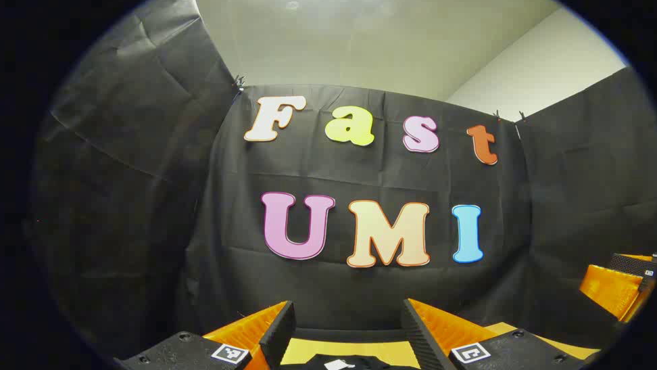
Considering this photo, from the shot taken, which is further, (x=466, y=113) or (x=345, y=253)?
(x=466, y=113)

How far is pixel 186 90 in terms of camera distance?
645mm

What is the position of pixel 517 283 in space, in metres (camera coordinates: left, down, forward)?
(-0.784, 0.457, 0.539)

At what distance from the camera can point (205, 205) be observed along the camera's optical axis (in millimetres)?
865

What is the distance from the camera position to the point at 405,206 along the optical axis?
2.598 feet

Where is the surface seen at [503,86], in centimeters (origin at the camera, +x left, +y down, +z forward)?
(-155.5, -109.6, 127.2)

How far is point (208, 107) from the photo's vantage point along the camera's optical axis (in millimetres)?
846

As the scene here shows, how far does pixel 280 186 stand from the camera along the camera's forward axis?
0.879 meters

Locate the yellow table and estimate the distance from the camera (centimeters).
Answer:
(351, 350), 48.4 centimeters

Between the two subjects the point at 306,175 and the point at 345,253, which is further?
the point at 306,175

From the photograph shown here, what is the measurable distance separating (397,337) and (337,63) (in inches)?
104.05

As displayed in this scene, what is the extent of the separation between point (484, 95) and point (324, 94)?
1.743 m

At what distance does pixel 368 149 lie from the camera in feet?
2.970

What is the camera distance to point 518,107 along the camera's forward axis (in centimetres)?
110.4

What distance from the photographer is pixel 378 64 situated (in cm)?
195.6

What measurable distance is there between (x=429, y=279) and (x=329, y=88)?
1156 mm

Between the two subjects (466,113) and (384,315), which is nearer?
(384,315)

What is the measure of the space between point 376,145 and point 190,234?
3.101 ft
